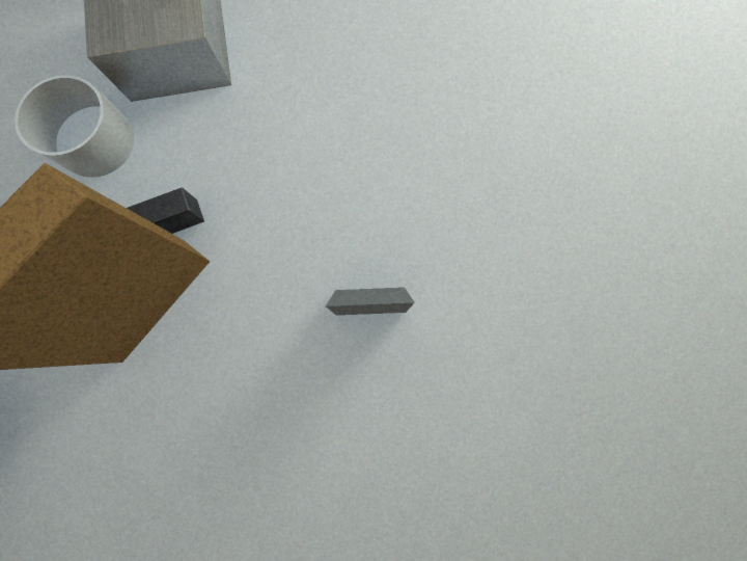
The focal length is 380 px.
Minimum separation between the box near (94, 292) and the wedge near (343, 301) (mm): 99
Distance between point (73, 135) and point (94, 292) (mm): 181
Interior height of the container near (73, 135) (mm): 33
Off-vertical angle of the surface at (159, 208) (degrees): 90
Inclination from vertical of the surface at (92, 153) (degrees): 1
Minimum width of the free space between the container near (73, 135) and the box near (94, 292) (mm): 84
